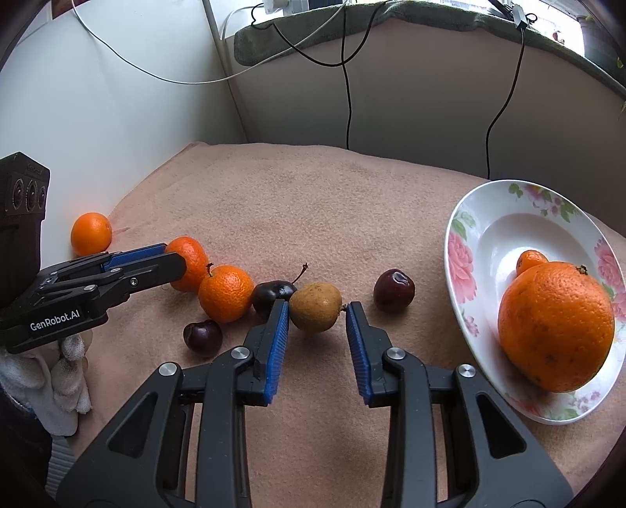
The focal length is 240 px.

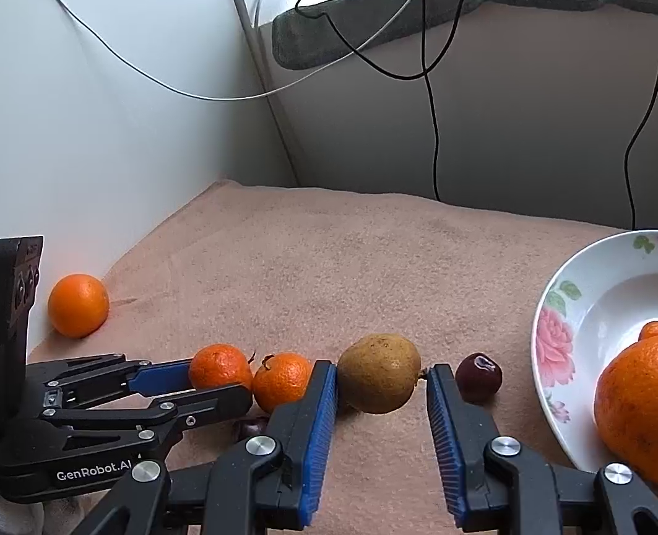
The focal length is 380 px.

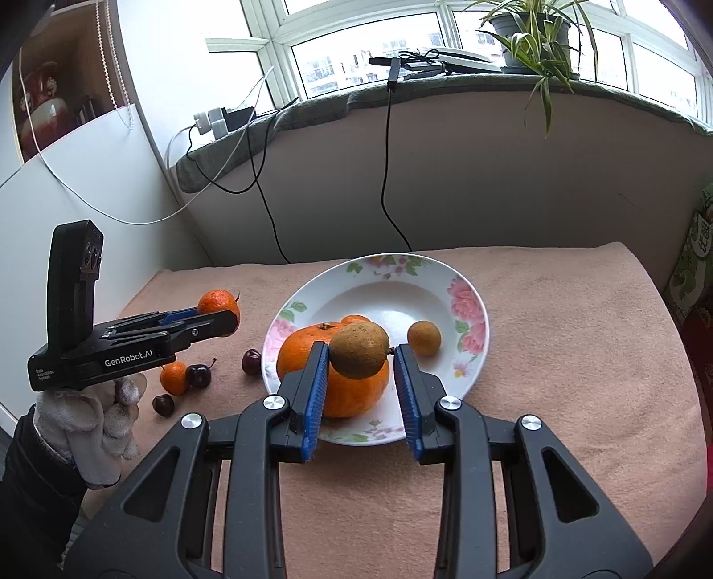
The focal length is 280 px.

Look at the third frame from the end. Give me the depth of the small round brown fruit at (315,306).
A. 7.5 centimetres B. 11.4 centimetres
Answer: B
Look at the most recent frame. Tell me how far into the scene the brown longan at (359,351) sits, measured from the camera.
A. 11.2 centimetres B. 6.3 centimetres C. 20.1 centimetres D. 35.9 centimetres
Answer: A
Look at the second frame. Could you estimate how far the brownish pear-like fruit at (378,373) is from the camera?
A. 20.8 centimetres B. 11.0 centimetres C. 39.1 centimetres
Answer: B
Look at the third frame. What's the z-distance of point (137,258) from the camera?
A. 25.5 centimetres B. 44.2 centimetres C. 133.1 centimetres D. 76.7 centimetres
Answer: B
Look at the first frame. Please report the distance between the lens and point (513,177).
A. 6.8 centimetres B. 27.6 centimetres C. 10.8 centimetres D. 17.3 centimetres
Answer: B
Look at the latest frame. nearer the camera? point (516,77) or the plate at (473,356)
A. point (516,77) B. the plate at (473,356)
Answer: B
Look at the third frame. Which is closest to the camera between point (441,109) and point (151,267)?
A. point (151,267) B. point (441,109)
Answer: B
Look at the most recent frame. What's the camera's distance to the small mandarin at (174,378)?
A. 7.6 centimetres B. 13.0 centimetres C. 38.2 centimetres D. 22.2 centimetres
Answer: D
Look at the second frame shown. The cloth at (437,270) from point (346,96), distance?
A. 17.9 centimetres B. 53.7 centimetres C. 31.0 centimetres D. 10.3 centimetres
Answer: C
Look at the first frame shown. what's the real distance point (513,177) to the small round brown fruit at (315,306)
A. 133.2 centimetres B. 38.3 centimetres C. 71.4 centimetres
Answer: B
